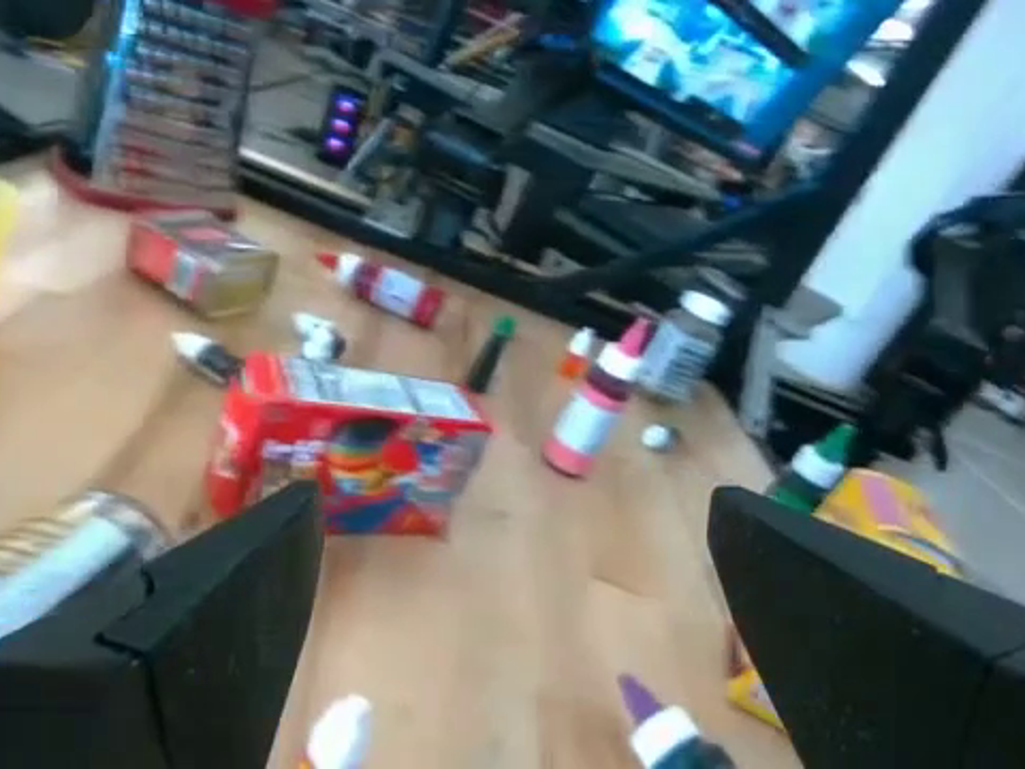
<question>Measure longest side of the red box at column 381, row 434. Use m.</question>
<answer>Roughly 0.116 m</answer>
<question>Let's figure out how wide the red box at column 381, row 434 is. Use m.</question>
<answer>Roughly 0.073 m</answer>
